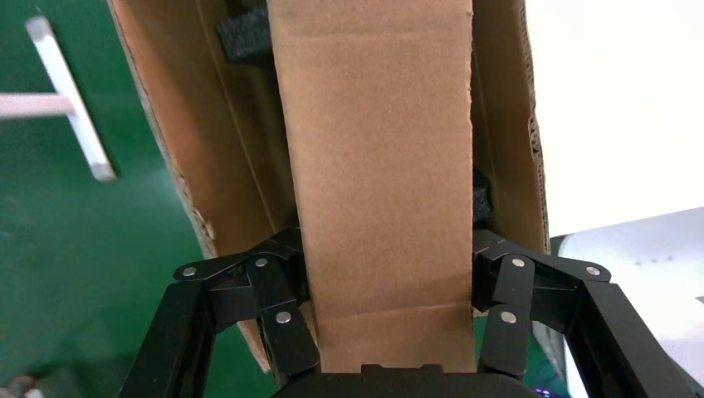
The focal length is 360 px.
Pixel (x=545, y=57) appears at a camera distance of 392 millimeters.
